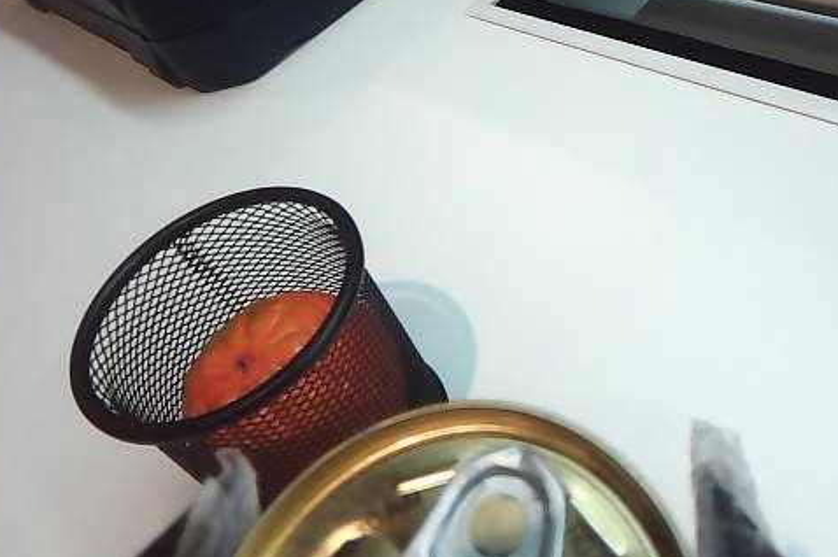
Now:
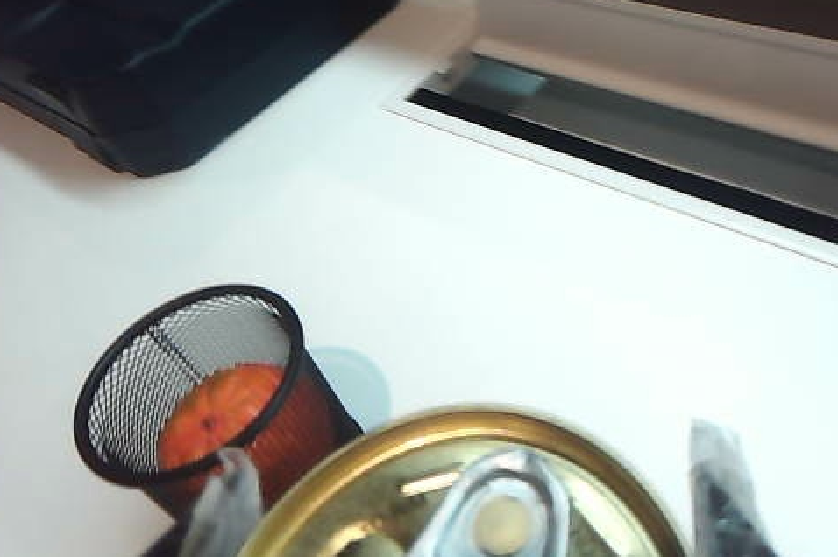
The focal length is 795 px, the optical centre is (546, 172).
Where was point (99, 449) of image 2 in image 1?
[103, 395]
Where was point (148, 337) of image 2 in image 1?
[174, 251]
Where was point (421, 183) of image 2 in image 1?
[511, 95]
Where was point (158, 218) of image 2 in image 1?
[217, 135]
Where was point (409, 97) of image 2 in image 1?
[496, 1]
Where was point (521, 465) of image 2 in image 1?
moved
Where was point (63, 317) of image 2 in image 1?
[109, 241]
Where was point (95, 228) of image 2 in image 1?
[150, 146]
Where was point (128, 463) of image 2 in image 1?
[144, 412]
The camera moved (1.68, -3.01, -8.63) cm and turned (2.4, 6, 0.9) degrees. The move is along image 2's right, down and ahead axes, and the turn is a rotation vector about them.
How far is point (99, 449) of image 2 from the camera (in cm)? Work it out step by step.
Match in image 1: (103, 395)
Lens distortion: small
Without the rotation = (103, 395) rotated by (-2.4, -6, -0.9) degrees = (-16, 456)
Shift in x = -16 − 99 = -115 px
Pixels from centre = -16 − 546 = -562 px
Depth = (focal length × move right − pixels from centre × move ahead) / shift = (795 × 1.68 − (-562) × (-8.63)) / (-115) = (1335.6 − 4850.06) / (-115) = -3514.46 / (-115) = 30.6 cm
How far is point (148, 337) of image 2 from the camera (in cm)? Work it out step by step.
Match in image 1: (174, 251)
Lens distortion: small
Without the rotation = (174, 251) rotated by (-2.4, -6, -0.9) degrees = (66, 297)
Shift in x = 66 − 148 = -82 px
Pixels from centre = 66 − 546 = -480 px
Depth = (focal length × move right − pixels from centre × move ahead) / shift = (795 × 1.68 − (-480) × (-8.63)) / (-82) = (1335.6 − 4142.4) / (-82) = -2806.8 / (-82) = 34.2 cm
